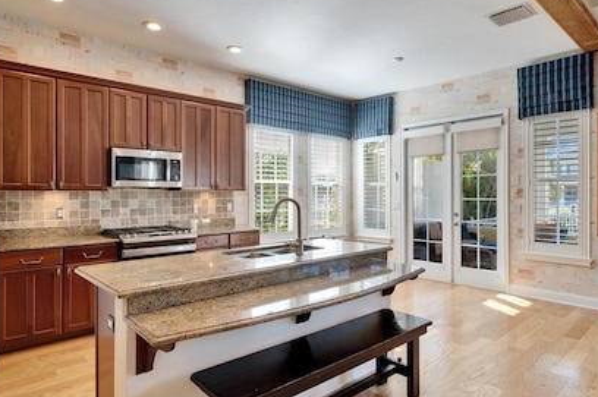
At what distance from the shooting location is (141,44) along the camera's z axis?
4252 millimetres

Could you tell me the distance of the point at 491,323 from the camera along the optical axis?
12.6 ft

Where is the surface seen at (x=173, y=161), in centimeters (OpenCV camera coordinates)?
(-136, -40, 436)

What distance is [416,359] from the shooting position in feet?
8.09

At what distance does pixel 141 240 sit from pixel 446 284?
3960mm

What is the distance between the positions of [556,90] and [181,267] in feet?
14.8

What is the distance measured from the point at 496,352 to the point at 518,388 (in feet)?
1.94

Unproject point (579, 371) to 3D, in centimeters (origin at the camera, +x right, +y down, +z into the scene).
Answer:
(202, 124, 279)

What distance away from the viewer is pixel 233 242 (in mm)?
4662

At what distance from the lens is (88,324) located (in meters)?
3.59

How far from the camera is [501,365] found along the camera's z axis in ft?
9.57

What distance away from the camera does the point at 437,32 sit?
3.77 metres

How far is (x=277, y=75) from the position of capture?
5256mm

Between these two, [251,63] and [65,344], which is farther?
[251,63]

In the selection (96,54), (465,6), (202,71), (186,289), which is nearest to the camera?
(186,289)

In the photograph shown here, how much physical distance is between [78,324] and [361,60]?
3930mm

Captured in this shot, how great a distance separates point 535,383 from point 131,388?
8.31 feet

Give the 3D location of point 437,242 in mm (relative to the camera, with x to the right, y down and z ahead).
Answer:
(2010, 635, 5678)

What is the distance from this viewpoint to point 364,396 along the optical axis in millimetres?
2542

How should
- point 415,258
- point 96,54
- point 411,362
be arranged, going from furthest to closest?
point 415,258
point 96,54
point 411,362

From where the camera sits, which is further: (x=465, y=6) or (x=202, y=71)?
(x=202, y=71)

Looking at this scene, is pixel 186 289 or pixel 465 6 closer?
pixel 186 289

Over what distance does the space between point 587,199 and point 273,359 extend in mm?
4110
